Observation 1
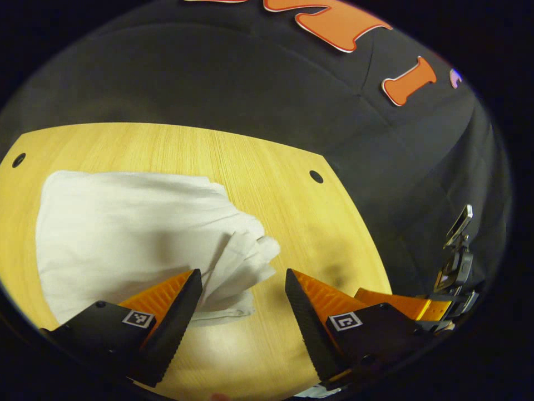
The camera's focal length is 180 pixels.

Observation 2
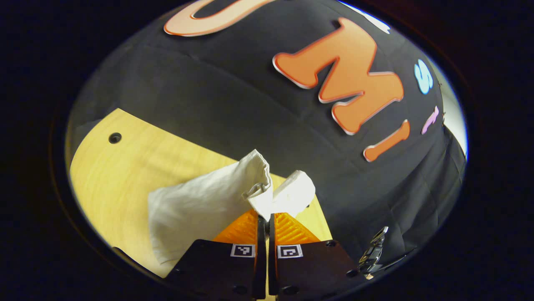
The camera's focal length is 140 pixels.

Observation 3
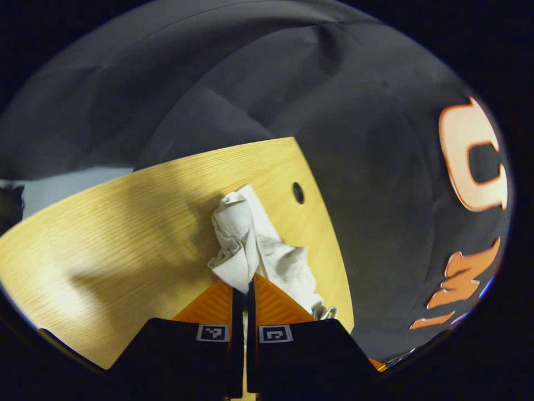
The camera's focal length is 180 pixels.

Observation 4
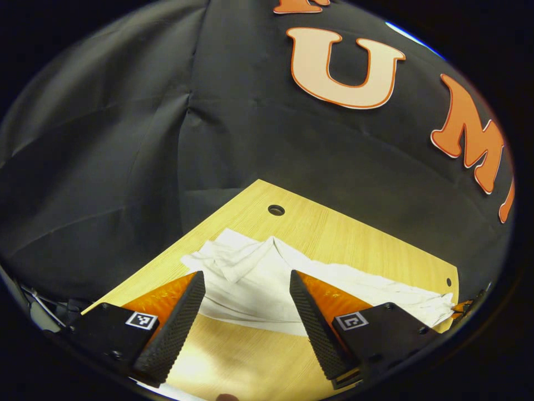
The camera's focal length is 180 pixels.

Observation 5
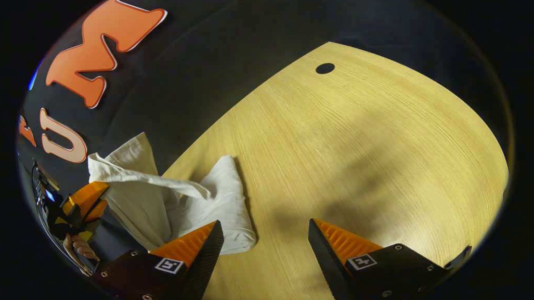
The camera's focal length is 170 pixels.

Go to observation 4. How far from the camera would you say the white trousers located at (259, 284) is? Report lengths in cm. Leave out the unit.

13.5

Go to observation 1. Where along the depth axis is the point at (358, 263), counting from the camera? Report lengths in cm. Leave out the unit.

47.6

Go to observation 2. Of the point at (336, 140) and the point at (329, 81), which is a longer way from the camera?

point at (336, 140)

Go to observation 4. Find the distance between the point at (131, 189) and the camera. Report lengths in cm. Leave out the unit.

18.5

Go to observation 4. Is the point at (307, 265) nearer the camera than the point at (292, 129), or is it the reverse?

point at (307, 265)

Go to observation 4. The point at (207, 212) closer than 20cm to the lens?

Nope.

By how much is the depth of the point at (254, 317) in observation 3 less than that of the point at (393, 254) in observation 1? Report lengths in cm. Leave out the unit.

52.4

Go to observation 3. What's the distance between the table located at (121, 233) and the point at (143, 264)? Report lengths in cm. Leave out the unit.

3.7

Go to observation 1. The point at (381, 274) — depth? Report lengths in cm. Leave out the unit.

50.8

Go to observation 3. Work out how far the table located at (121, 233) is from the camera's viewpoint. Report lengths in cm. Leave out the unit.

11.7

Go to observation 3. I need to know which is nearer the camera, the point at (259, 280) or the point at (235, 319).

point at (235, 319)

